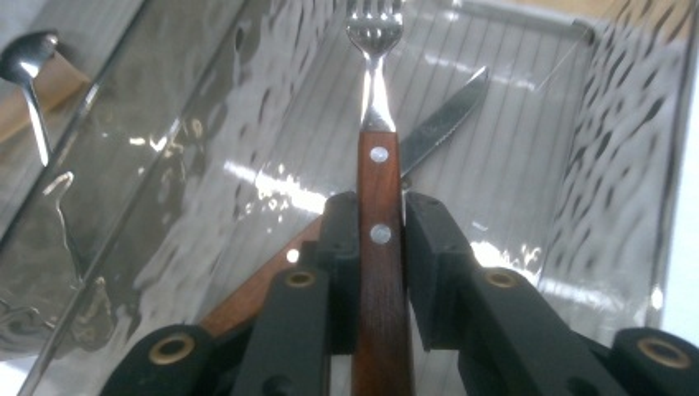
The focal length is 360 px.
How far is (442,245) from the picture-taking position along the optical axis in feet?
0.23

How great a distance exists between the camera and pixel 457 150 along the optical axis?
0.627 ft

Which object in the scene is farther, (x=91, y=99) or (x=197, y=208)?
(x=197, y=208)

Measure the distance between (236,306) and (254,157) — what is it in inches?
2.79

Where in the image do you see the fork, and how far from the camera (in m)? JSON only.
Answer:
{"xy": [375, 149], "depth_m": 0.094}

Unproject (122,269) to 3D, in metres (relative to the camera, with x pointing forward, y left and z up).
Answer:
(0.116, 0.073, -0.023)

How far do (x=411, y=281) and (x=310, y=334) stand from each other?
0.112 ft

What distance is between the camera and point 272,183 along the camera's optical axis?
0.19m

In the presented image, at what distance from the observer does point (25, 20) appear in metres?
0.23

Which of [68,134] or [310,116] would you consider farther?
[310,116]

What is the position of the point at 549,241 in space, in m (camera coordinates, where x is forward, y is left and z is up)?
(0.174, -0.098, -0.021)

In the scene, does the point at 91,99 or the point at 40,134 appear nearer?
the point at 91,99

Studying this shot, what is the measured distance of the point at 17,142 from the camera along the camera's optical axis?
20.2 cm

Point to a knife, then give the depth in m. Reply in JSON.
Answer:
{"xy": [442, 124], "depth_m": 0.194}

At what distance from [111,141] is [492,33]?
0.669 feet

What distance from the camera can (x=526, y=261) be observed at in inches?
6.79

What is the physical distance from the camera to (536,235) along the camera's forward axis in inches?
6.93

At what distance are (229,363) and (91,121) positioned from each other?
110 millimetres

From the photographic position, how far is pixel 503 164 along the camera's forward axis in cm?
18.7
